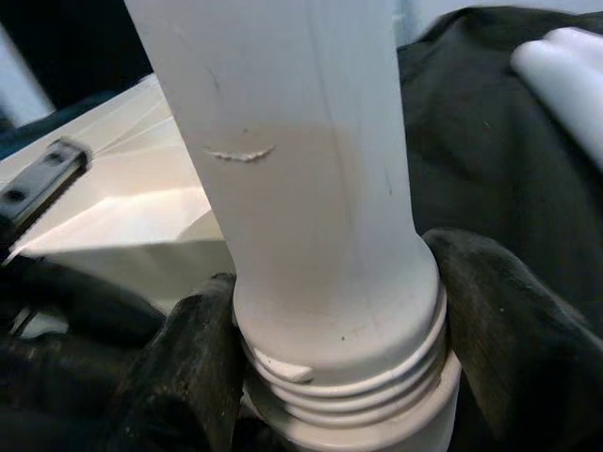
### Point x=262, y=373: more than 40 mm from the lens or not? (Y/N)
Y

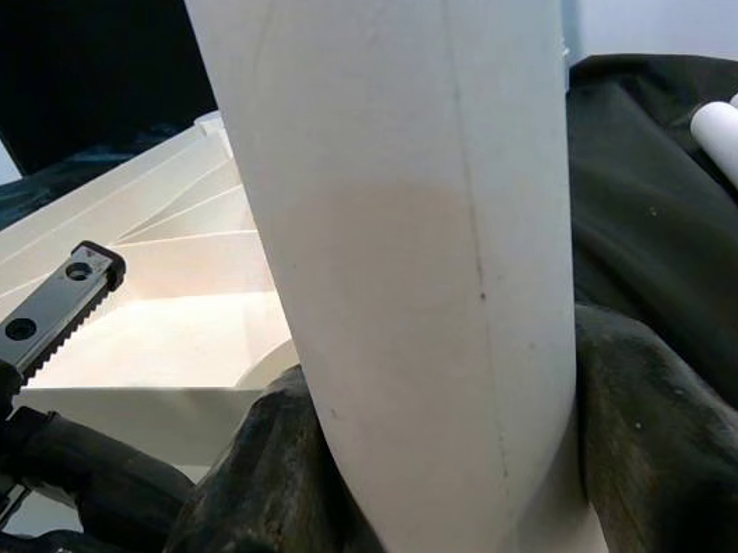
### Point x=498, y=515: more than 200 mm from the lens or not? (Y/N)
N

